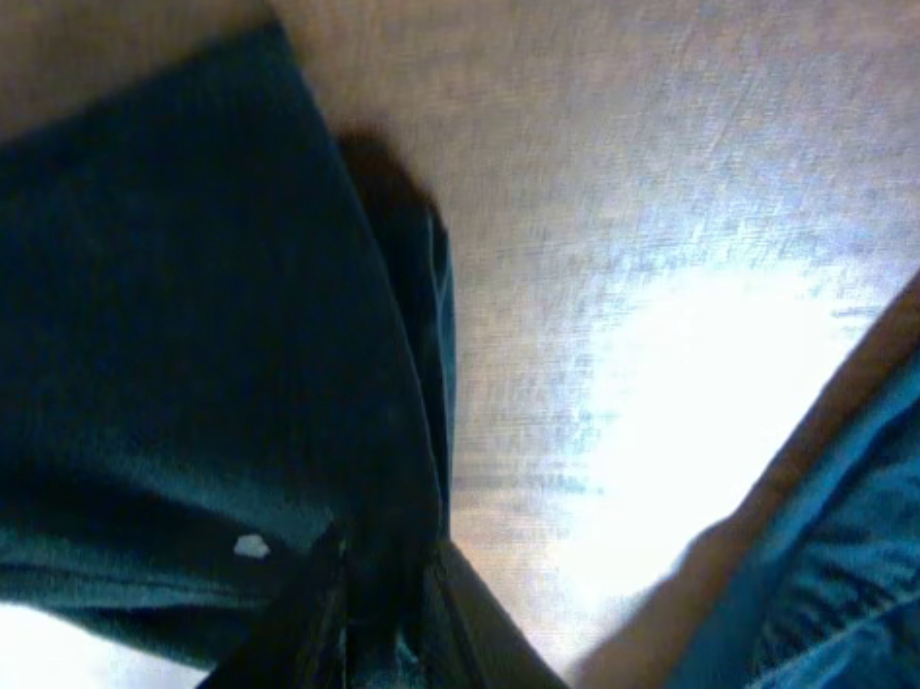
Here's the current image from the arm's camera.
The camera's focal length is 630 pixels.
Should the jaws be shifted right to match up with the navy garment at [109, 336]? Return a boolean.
false
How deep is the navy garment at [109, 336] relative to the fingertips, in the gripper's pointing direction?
10.4 centimeters
